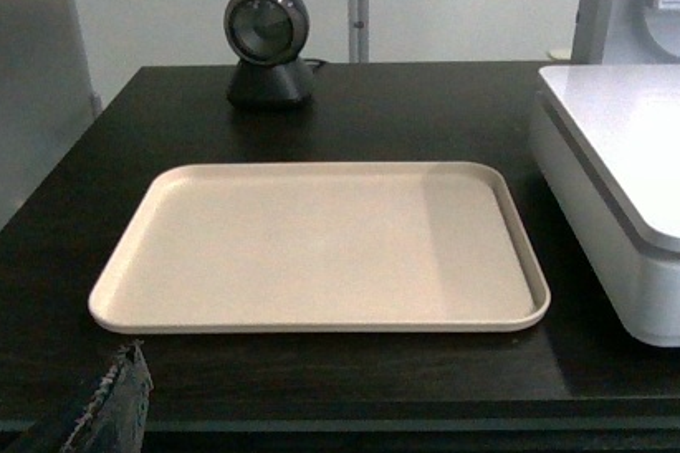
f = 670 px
[INFO] fingertips to the beige tray along approach axis: 35 centimetres
